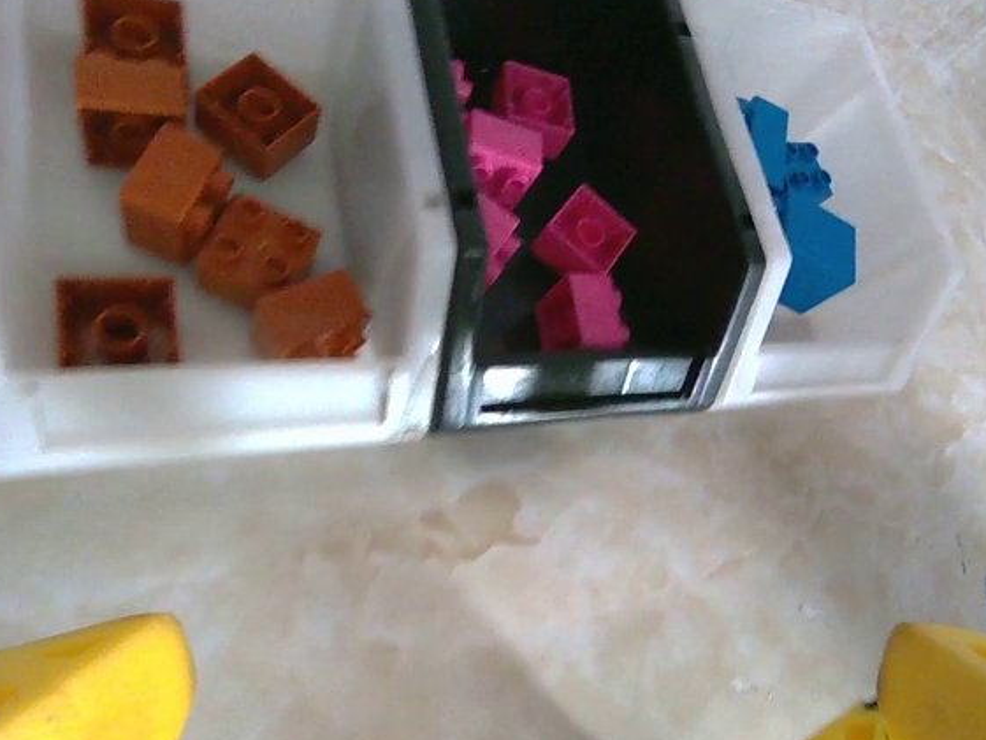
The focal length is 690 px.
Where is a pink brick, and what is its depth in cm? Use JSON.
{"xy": [579, 313], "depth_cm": 26.4}
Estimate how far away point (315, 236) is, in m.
0.242
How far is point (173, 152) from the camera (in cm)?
21.9
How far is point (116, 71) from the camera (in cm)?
22.0
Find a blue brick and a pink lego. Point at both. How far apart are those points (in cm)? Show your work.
Blue brick: at (825, 239), depth ≈ 29.1 cm
Pink lego: at (586, 238), depth ≈ 29.6 cm
Offset across the image ≈ 10.1 cm
Depth offset = 29.6 - 29.1 = 0.5 cm
Distance = sqrt(offset across the image^2 + depth offset^2) = sqrt(10.1^2 + 0.5^2) = 10.1 cm
